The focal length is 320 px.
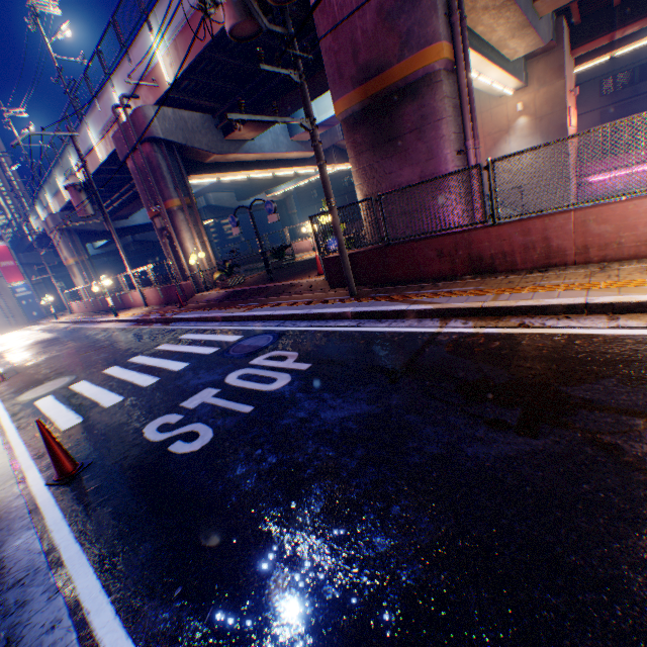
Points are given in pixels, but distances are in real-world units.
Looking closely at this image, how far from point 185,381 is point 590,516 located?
6208mm

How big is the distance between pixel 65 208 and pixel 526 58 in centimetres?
3736

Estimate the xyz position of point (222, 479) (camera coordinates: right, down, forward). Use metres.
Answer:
(-1.04, 1.62, 3.36)

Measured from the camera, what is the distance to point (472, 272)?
7223 millimetres

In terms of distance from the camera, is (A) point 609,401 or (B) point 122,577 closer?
(B) point 122,577

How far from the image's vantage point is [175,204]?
16.8 m

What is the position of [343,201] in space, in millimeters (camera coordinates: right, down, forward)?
(3559, -21994, 58406)

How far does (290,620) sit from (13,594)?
2.49 meters

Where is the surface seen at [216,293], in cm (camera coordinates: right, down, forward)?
(-504, -141, 1529)

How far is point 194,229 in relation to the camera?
17250 millimetres

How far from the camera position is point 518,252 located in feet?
21.4

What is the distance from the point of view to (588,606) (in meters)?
1.68

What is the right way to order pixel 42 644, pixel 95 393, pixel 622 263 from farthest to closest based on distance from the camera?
1. pixel 95 393
2. pixel 622 263
3. pixel 42 644

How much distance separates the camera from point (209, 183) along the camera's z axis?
2912 cm

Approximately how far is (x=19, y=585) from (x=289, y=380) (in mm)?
3438

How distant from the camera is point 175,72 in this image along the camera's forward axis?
45.4 ft

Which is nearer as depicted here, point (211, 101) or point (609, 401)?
point (609, 401)

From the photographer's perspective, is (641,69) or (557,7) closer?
(557,7)

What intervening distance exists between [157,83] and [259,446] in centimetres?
1805

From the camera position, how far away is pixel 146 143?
16.0m

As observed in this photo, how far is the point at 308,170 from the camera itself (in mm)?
26703

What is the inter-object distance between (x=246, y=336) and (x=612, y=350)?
710 cm

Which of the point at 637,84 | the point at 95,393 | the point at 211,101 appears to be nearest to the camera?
the point at 95,393
